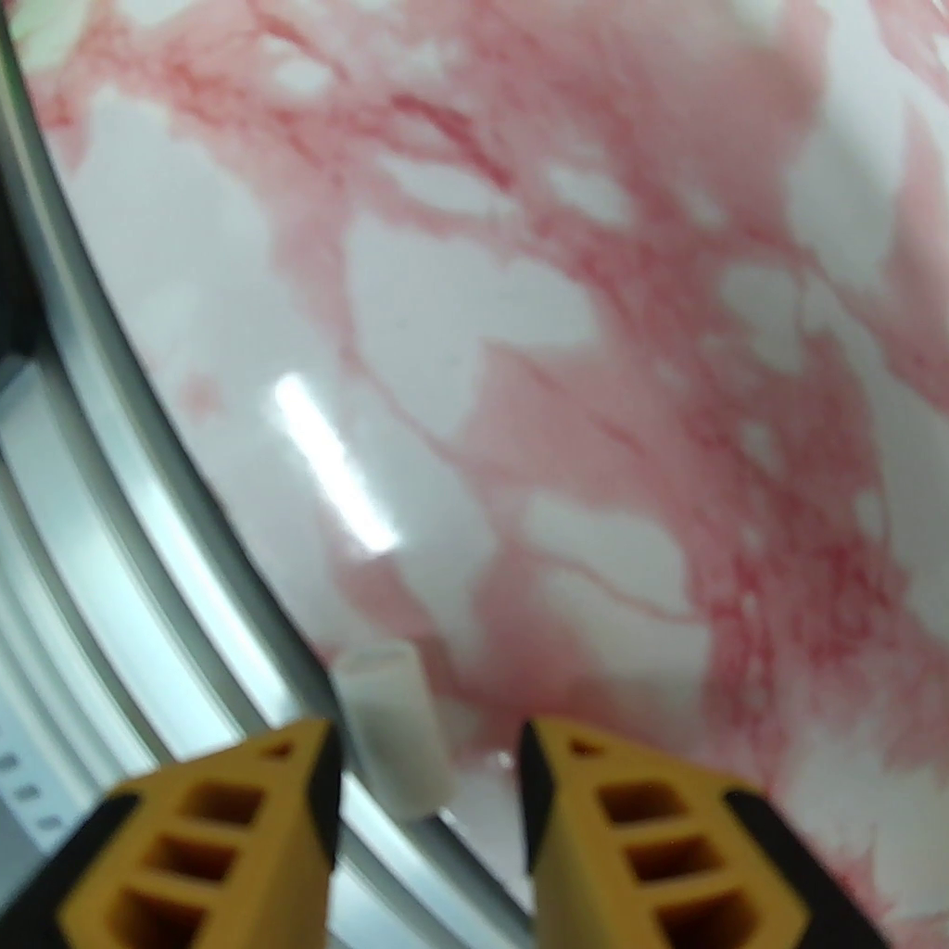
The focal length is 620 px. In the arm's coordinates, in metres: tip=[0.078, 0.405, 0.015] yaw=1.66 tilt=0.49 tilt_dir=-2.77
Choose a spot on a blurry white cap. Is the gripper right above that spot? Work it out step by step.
Blurry white cap: at (395, 733)
Where the gripper would land: (458, 711)
Error right in the picture ~ -0.009 m
Error up in the picture ~ 0.000 m
Picture right, in the arm's axes = (cos(yaw), sin(yaw)) = (cos(1.66), sin(1.66)) = (-0.089, 0.996)
Picture up, in the arm's axes = (-sin(yaw), cos(yaw)) = (-0.996, -0.089)
Move = error right * picture right + error up * picture up = -0.009 * (-0.089, 0.996) + 0.000 * (-0.996, -0.089) = (0.001, -0.009) m
New position = tip + move = (0.078, 0.405) + (0.001, -0.009) = (0.079, 0.396) m
Length of the move = sqrt(0.001**2 + (-0.009)**2) = 0.009 m
Lined up (within 0.02 m)? 0.009 < 0.02, so yes
